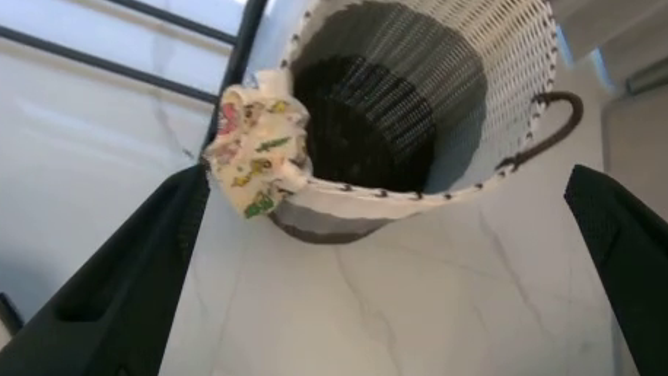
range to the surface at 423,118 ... 97.1 centimeters
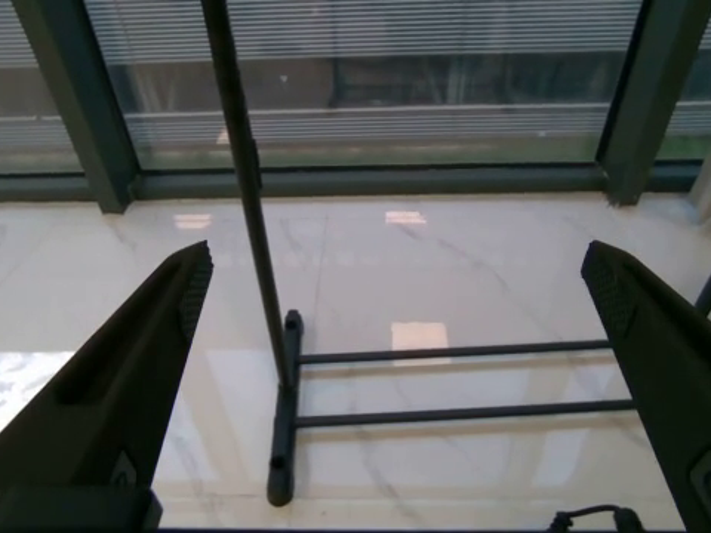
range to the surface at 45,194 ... 143.7 centimeters
